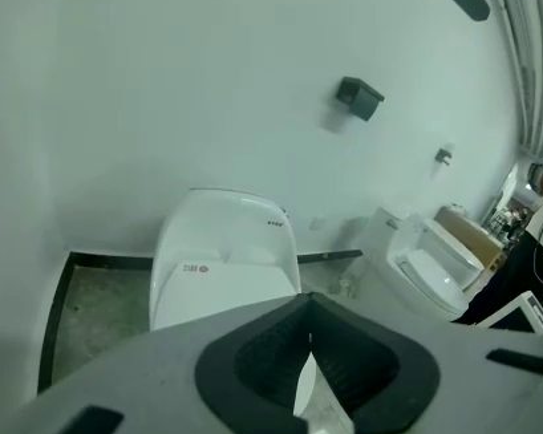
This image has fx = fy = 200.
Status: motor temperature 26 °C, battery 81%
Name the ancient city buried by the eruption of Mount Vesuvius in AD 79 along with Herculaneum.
Pompeii

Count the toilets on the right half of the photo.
There is one toilet there.

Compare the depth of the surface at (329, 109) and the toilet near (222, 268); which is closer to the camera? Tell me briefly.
Looks like the toilet near (222, 268).

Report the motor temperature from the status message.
26 °C

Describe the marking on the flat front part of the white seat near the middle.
Small dark lettering and a red round mark

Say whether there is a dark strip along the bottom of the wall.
Yes, there is.

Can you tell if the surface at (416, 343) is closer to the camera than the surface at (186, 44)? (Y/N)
Y

